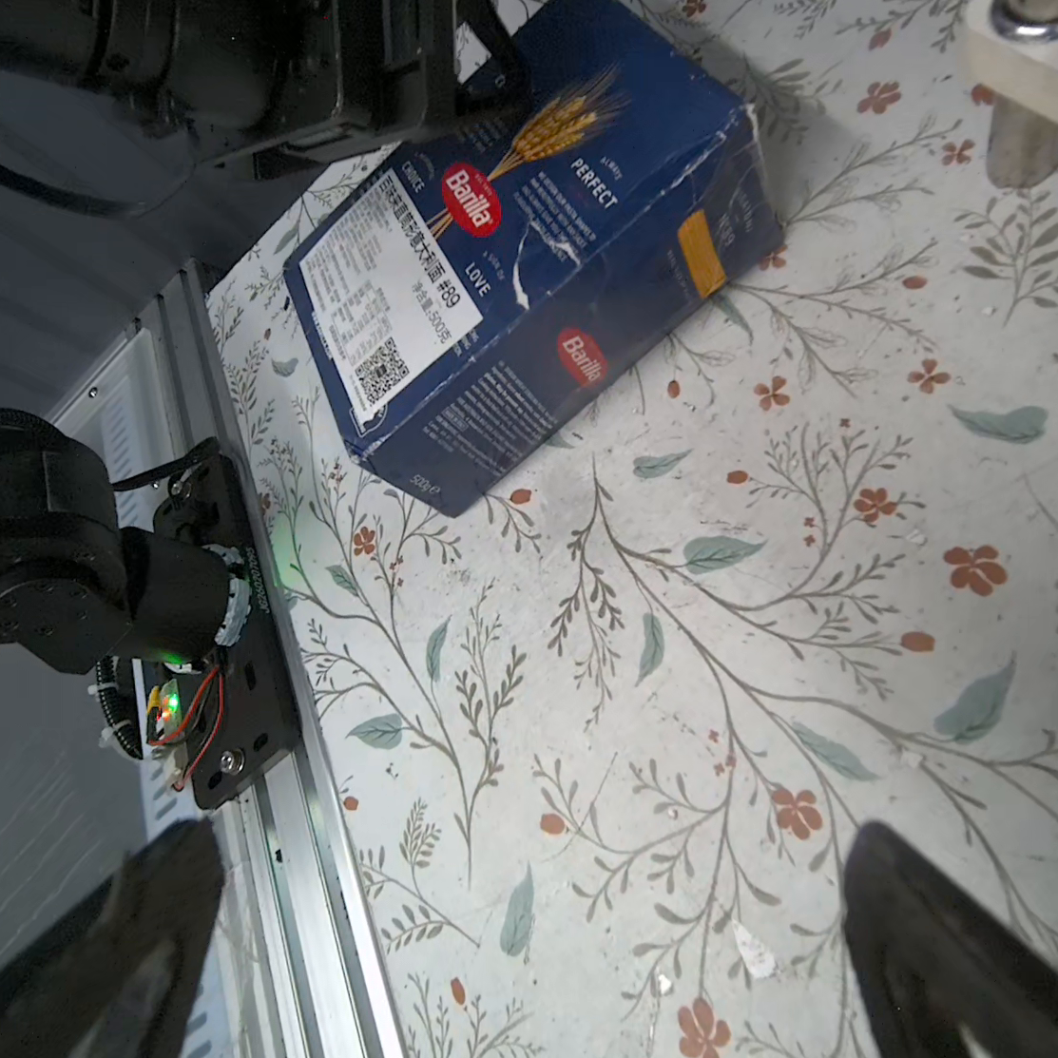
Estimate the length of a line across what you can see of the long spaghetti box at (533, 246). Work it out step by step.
Real size ≈ 19.1 cm
Opposite edges: (340, 431), (710, 78)
Size in the image = sqrt((710 - 340)^2 + (431 - 78)^2) = 511 px
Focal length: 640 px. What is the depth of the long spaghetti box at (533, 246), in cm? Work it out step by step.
Distance = focal length * real size / size in the image = 640 * 19.1 / 511 = 23.9 cm
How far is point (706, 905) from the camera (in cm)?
21.9
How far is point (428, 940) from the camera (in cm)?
26.2
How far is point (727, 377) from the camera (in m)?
0.27
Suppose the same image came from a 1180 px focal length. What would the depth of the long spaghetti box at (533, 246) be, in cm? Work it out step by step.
Distance = focal length * real size / size in the image = 1180 * 19.1 / 511 = 44.1 cm
